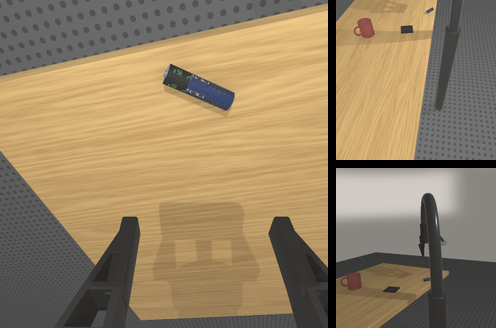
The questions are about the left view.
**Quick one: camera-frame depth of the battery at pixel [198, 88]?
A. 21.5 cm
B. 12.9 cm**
A

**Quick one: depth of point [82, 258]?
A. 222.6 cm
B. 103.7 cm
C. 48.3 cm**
A

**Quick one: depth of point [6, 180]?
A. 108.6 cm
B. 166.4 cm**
B

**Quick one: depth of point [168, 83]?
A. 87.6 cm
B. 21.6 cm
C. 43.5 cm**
B

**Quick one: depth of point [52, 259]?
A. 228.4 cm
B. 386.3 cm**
A

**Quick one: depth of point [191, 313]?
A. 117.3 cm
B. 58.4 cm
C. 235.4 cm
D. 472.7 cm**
B

